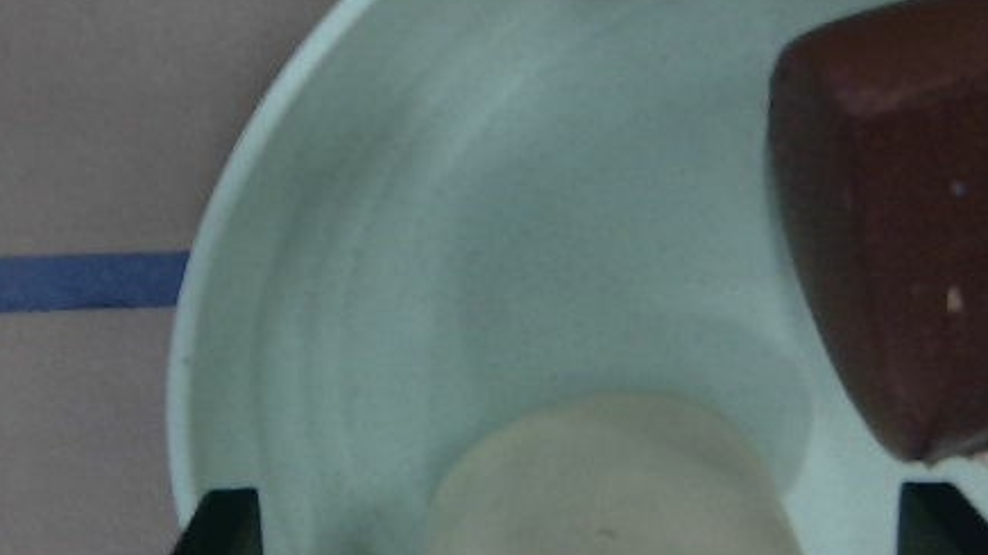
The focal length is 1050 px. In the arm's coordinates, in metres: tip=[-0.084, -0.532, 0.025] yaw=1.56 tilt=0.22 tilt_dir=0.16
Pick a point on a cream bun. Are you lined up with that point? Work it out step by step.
Cream bun: at (610, 540)
Where the gripper would land: (572, 511)
Offset right in the picture: about 0.004 m
Offset up in the picture: about 0.006 m, ignoring height (the point only appears below the landing spot because of the viewpoint)
Picture right, in the arm's axes = (cos(yaw), sin(yaw)) = (cos(1.56), sin(1.56)) = (0.011, 1.000)
Picture up, in the arm's axes = (-sin(yaw), cos(yaw)) = (-1.000, 0.011)
Move = offset right * picture right + offset up * picture up = 0.004 * (0.011, 1.000) + 0.006 * (-1.000, 0.011) = (-0.006, 0.004) m
Goal = tip + move = (-0.084, -0.532) + (-0.006, 0.004) = (-0.090, -0.528) m
Distance to move = sqrt((-0.006)^2 + 0.004^2) = 0.007 m
Lined up (within 0.02 m)? 0.007 < 0.02, so yes
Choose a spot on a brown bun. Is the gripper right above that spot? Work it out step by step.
Brown bun: at (950, 209)
Where the gripper would land: (572, 511)
Offset right in the picture: about 0.042 m
Offset up in the picture: about 0.056 m
Picture right, in the arm's axes = (cos(yaw), sin(yaw)) = (cos(1.56), sin(1.56)) = (0.011, 1.000)
Picture up, in the arm's axes = (-sin(yaw), cos(yaw)) = (-1.000, 0.011)
Move = offset right * picture right + offset up * picture up = 0.042 * (0.011, 1.000) + 0.056 * (-1.000, 0.011) = (-0.056, 0.043) m
Goal = tip + move = (-0.084, -0.532) + (-0.056, 0.043) = (-0.140, -0.489) m
Distance to move = sqrt((-0.056)^2 + 0.043^2) = 0.071 m
Lined up (within 0.02 m)? 0.071 >= 0.02, so no
